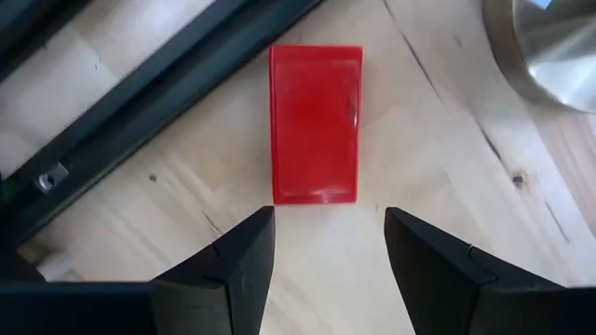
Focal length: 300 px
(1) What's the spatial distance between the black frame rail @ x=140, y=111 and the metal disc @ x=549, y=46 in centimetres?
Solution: ~15.9 centimetres
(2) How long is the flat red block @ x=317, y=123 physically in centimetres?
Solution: close to 6.3 centimetres
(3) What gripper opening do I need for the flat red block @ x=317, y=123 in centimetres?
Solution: About 3.5 centimetres.
